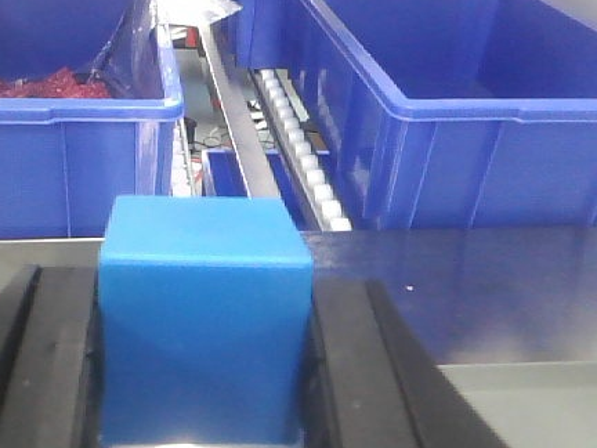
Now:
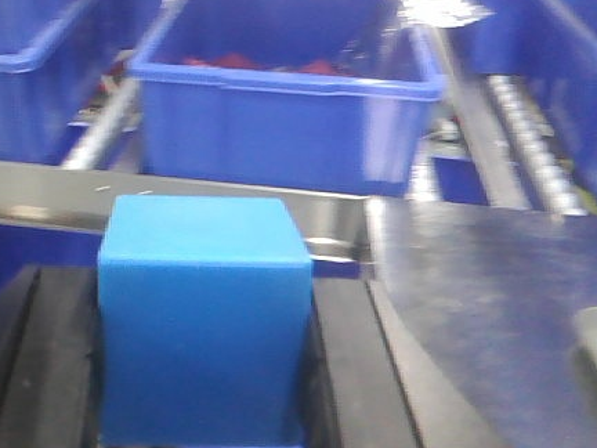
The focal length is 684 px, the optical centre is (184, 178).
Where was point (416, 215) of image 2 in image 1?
hidden
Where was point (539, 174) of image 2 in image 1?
[305, 181]
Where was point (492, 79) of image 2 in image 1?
[261, 74]
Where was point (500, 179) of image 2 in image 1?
[269, 190]
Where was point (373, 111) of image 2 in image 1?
[105, 137]
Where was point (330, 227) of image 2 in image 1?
hidden
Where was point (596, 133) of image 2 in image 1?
[355, 135]
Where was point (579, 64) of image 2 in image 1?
[335, 59]
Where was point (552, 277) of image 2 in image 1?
hidden
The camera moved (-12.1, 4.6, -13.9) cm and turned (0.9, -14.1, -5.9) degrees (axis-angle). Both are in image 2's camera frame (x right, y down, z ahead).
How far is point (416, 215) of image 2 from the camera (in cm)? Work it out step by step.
Same point in image 1: hidden, so can't triangulate
Depth ≈ 74.2 cm
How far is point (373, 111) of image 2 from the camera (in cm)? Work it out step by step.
Same point in image 1: (105, 137)
Lens distortion: small
Without the rotation = (105, 137) rotated by (-0.9, 14.1, 5.9) degrees = (278, 149)
Parallax in x = 278 - 373 = -95 px
Pixels from centre = 278 - 184 = 94 px
Depth = (focal length · move right - pixels from centre · move ahead) / parallax = (684 · (-12.1) - 94 · (-13.9)) / (-95) = (-8276.4 - (-1306.6)) / (-95) = -6969.8 / (-95) = 73.4 cm
